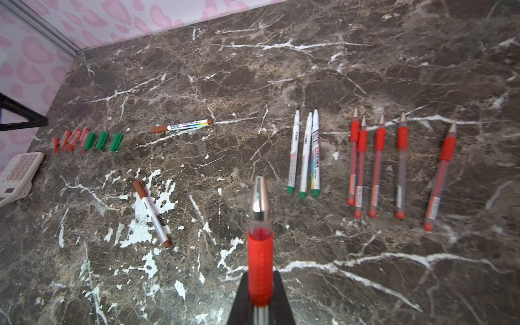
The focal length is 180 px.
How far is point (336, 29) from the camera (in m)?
0.338
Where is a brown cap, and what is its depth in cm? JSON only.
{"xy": [138, 185], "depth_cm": 34.5}
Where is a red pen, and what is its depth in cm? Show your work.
Location: (448, 147)
Edge pixels: (427, 231), (455, 121)
Size in pixels = √((455 - 427)² + (231 - 121)²) = 114 px
True size ≈ 13.6 cm
Distance from the camera = focal length × true size / size in pixels = 180 × 13.6 / 114 = 21.5 cm
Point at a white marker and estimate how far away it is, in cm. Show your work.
Location: (296, 115)
Edge pixels: (290, 193), (298, 109)
Size in pixels = √((298 - 290)² + (193 - 109)²) = 84 px
True size ≈ 12.9 cm
Distance from the camera = focal length × true size / size in pixels = 180 × 12.9 / 84 = 27.6 cm
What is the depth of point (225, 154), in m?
0.323
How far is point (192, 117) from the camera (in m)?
0.373
